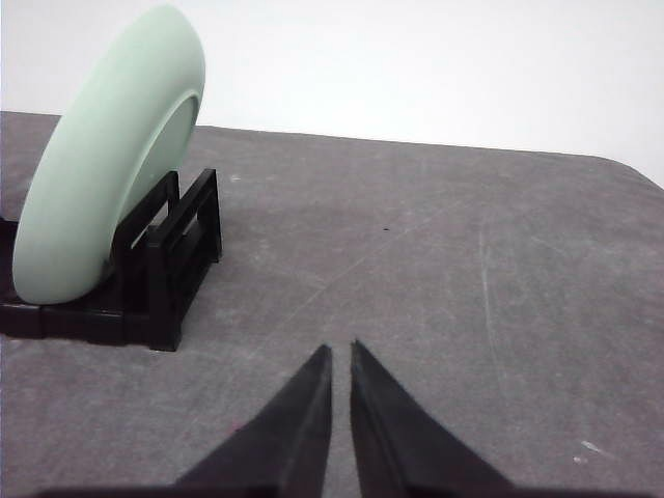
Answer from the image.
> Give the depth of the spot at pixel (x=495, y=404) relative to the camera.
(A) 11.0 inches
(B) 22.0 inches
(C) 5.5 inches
(A)
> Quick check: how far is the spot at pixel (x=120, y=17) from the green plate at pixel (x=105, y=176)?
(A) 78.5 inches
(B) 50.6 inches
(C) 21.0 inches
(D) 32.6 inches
(C)
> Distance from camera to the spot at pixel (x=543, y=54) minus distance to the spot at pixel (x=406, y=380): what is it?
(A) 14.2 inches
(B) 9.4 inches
(A)
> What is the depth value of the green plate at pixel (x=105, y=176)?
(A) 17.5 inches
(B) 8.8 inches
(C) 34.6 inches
(B)
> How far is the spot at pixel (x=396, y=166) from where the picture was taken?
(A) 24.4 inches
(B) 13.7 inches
(A)
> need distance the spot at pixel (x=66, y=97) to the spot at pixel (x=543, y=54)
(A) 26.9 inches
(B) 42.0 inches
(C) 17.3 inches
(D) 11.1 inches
(A)
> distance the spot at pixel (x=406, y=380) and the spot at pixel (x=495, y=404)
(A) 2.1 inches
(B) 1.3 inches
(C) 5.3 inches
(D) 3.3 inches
(A)
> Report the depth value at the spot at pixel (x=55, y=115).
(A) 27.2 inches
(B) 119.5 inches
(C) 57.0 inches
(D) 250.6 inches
(A)
